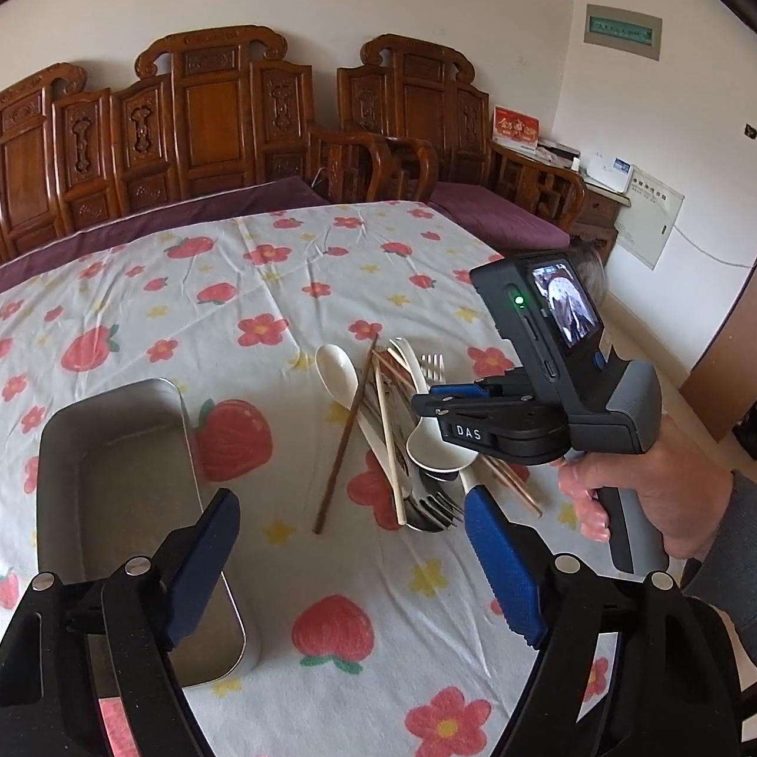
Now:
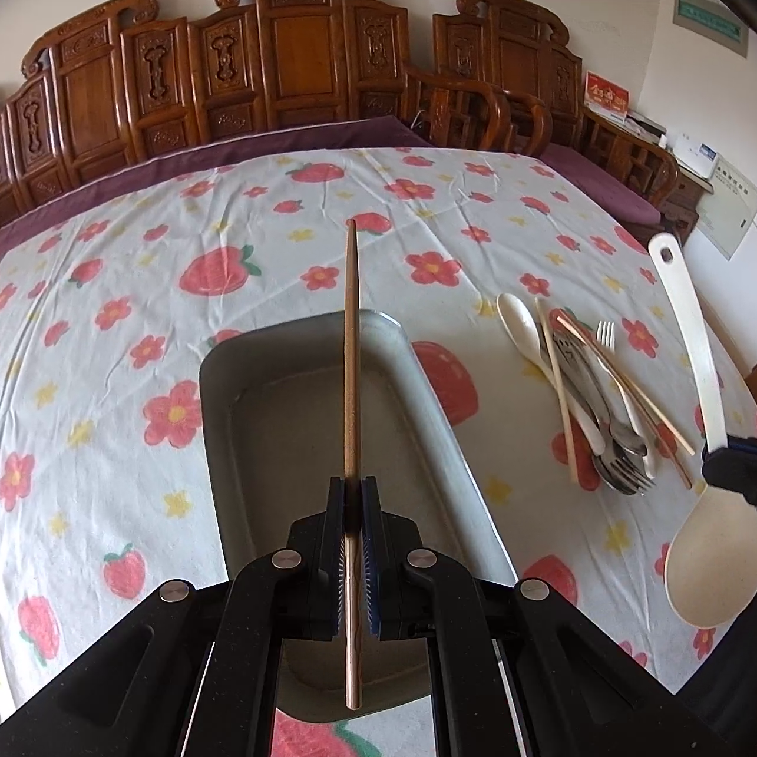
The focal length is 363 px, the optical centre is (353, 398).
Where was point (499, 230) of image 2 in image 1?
[345, 281]
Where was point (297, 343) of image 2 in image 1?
[114, 410]
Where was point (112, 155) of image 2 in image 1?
[45, 226]
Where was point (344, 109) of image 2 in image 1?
[251, 173]
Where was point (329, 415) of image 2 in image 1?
[143, 468]
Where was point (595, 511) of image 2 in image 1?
[398, 550]
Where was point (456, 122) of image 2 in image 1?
[348, 176]
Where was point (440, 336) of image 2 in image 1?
[249, 393]
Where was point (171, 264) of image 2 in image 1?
[58, 344]
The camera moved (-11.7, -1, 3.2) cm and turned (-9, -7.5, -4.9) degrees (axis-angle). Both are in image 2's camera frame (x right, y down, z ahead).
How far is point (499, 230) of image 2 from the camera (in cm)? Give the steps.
Same point in image 1: (345, 281)
Lens distortion: too large to triangulate
Estimated depth ≈ 38.0 cm
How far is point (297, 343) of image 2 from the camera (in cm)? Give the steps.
Same point in image 1: (114, 410)
Lens distortion: too large to triangulate
Estimated depth ≈ 22.7 cm
